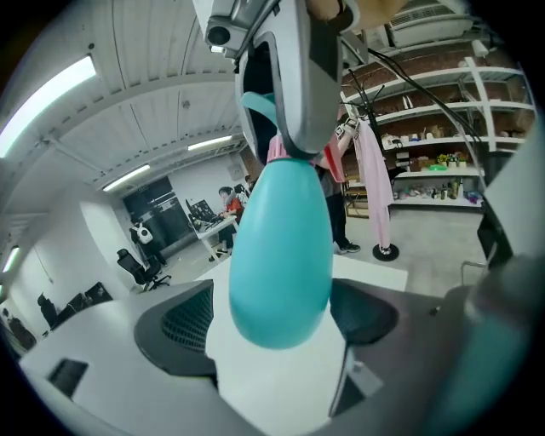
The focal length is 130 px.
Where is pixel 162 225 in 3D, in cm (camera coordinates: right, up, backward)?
(-403.7, -29.4, -385.9)

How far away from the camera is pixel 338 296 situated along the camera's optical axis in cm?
6.8

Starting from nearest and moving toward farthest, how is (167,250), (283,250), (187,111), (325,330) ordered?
(283,250) → (325,330) → (187,111) → (167,250)

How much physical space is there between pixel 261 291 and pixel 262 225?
3.4 cm

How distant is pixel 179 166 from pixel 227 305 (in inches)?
205.03

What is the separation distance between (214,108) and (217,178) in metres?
2.978

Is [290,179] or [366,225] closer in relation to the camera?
[290,179]

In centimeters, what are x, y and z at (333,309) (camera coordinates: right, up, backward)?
(4.2, -6.4, -7.3)

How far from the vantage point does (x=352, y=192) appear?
92.92 inches

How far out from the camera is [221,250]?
7.879 ft

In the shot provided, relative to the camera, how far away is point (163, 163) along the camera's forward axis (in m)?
3.187

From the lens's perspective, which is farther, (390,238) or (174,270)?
(174,270)

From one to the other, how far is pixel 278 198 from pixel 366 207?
117.25 inches

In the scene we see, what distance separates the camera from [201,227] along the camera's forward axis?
6.318 feet

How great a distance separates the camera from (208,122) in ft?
9.043

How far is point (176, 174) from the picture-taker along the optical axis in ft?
13.536

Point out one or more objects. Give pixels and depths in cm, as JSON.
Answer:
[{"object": "bottle", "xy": [281, 248], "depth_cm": 5.6}]

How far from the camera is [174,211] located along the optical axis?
4.131 metres
